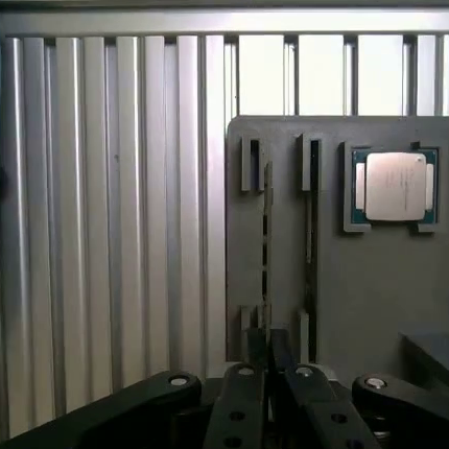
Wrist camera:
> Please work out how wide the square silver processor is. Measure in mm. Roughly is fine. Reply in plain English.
A grasp on the square silver processor requires a jaw opening of about 38 millimeters.
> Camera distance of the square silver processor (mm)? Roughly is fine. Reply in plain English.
Looking through the camera, the square silver processor is about 252 millimeters away.
